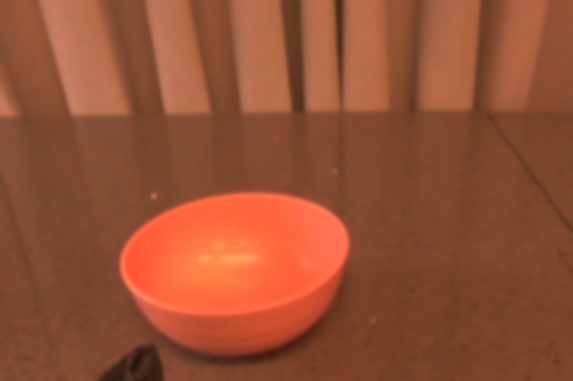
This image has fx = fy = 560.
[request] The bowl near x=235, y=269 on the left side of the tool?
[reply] yep
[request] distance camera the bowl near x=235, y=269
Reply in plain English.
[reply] It's 390 millimetres away.
